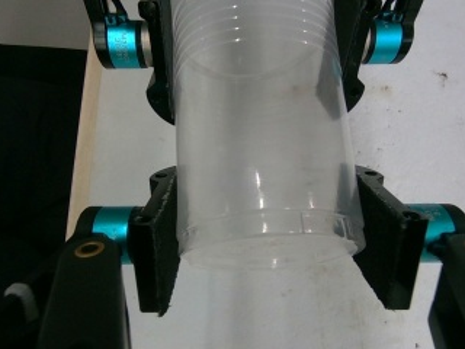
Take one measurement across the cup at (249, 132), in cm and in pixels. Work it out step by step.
Physical size ~ 4.5 cm
Edges: (177, 135), (347, 130)
Size in pixels = sqrt((347 - 177)**2 + (135 - 130)**2) = 170 px
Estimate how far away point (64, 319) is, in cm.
4.9
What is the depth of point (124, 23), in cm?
8.7
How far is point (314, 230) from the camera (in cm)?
7.0
